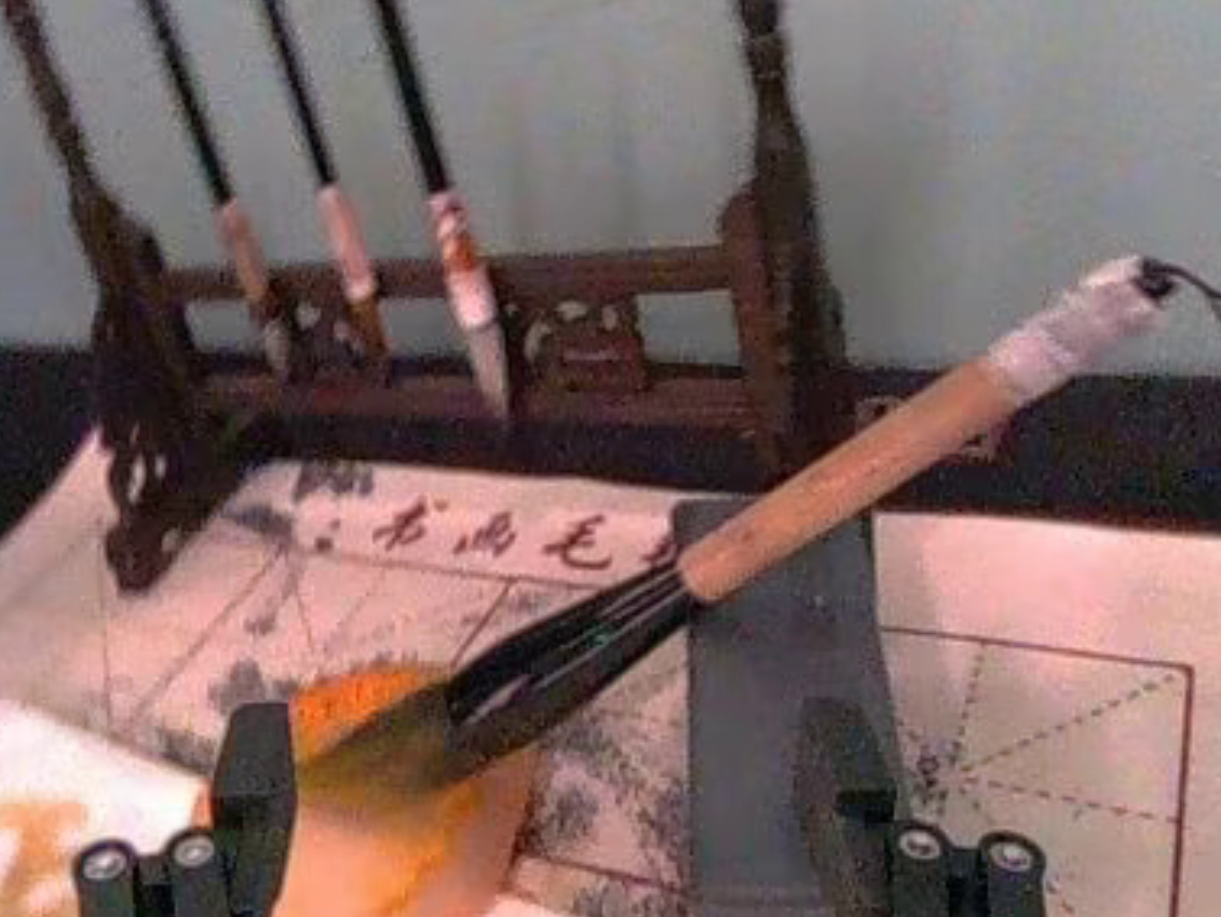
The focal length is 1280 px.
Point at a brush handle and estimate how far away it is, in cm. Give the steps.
Location: (1047, 351)
Edge pixels: (691, 590), (1149, 279)
Size in the image = √((1149 - 691)² + (590 - 279)²) = 554 px
Real size ≈ 11.3 cm
Depth = focal length × real size / size in the image = 1280 × 11.3 / 554 = 26.1 cm
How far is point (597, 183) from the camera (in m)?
0.511
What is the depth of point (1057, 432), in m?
0.422
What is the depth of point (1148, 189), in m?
0.414
